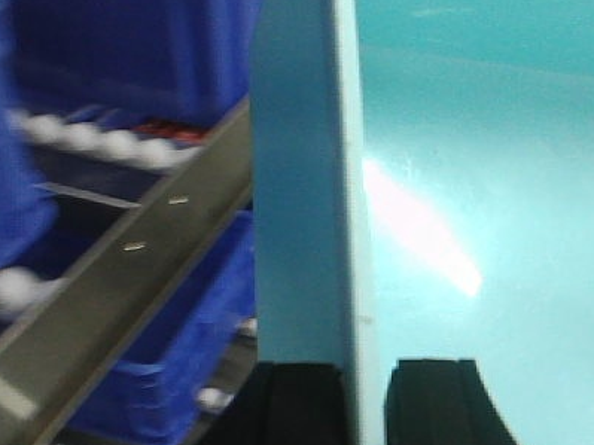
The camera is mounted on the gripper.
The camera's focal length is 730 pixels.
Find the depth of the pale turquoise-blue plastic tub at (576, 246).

Approximately 24.1 cm.

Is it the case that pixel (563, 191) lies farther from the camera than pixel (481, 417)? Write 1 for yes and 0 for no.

1

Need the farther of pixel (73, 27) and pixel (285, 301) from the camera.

Pixel (73, 27).

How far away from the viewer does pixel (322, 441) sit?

Approximately 9.3 cm.

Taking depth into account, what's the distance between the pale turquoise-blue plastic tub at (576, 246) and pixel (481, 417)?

Approximately 16.2 cm.

